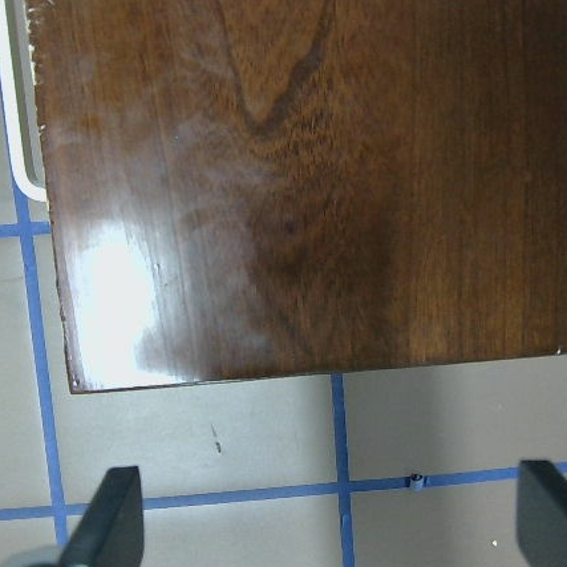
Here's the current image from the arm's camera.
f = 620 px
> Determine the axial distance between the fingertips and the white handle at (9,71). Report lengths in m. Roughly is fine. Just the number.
0.18
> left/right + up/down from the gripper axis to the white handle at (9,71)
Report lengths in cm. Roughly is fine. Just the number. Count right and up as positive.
-15, 14
